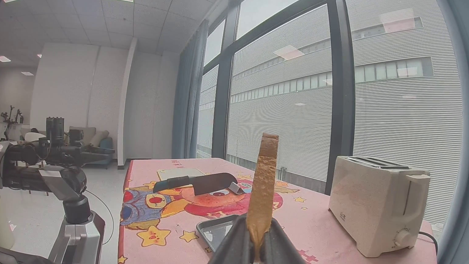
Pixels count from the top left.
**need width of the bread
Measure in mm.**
12

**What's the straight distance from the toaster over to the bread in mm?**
249

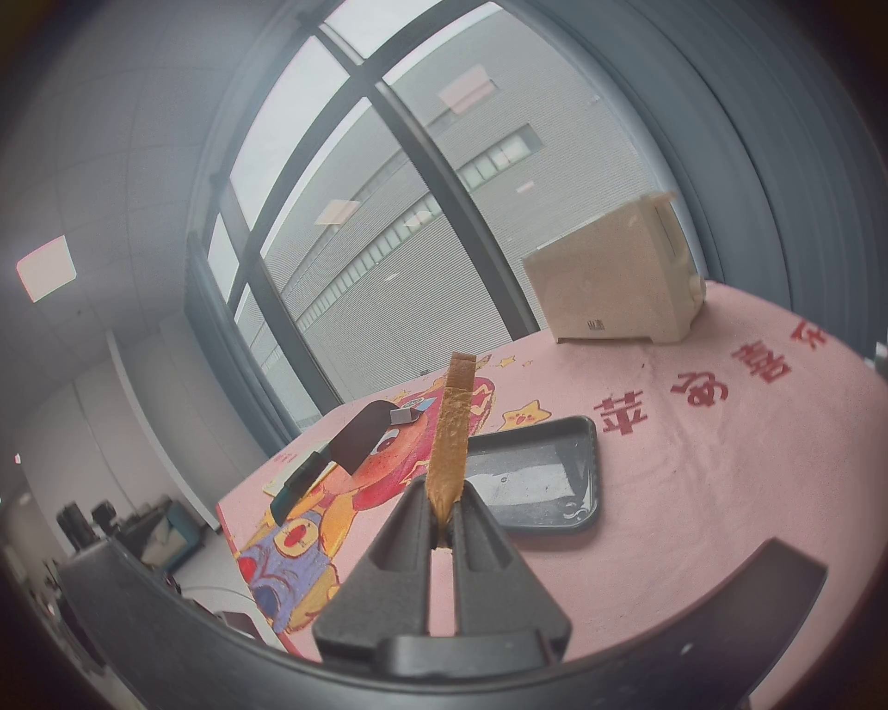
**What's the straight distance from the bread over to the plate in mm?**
139

